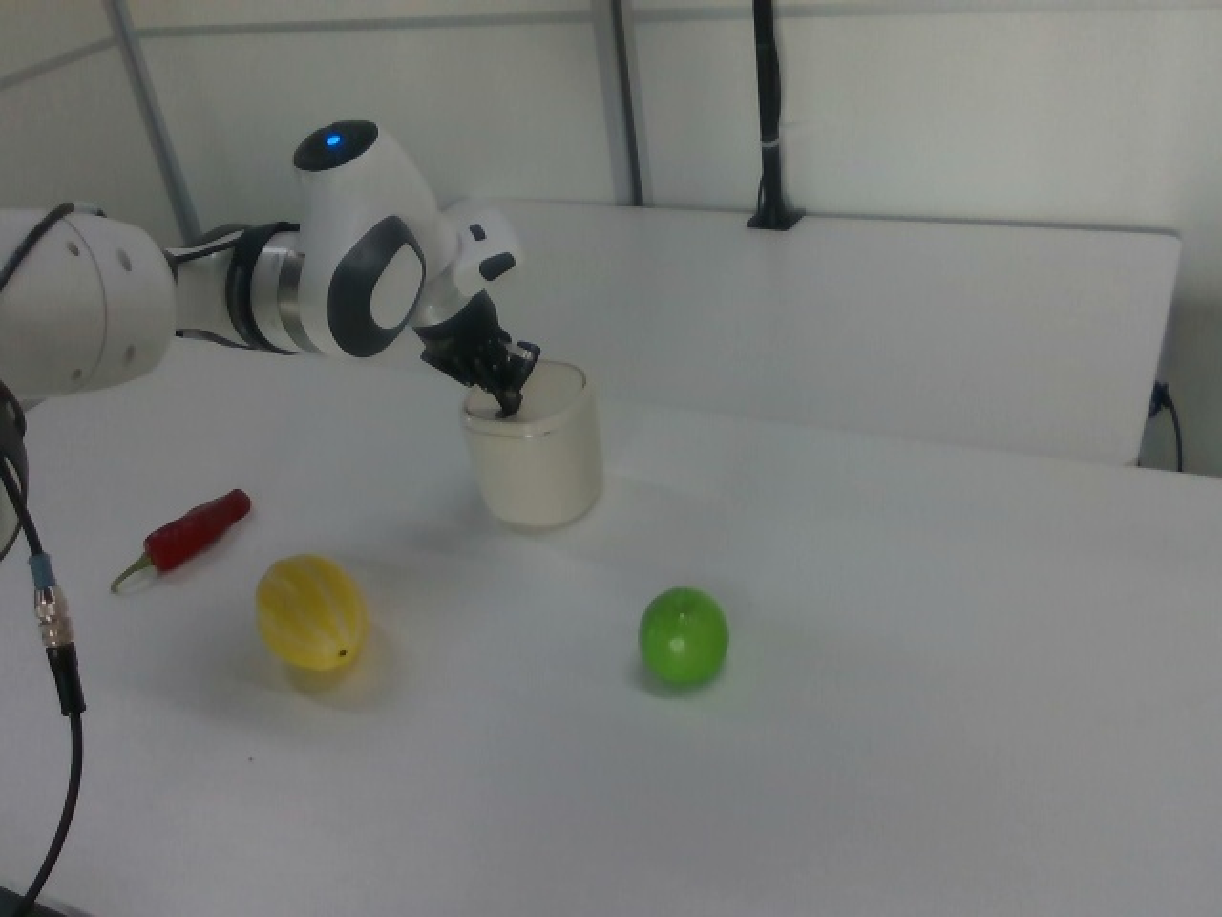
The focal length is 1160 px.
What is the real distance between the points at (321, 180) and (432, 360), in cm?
28.1
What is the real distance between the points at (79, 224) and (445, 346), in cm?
40.5
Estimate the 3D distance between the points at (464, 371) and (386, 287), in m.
0.23
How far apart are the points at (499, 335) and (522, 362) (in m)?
0.03
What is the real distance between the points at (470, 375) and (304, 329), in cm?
25.4
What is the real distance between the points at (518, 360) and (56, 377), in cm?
48.4
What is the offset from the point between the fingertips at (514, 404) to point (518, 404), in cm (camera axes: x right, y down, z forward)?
0.5, 0.1, -1.9
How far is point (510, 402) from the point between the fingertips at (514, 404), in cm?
2.1
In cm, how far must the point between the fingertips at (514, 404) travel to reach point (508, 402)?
2.4
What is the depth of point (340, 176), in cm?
87.0
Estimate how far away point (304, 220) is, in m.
0.88
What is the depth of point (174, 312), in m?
0.71
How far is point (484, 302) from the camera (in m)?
1.04
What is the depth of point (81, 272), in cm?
65.0
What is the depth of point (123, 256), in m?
0.68
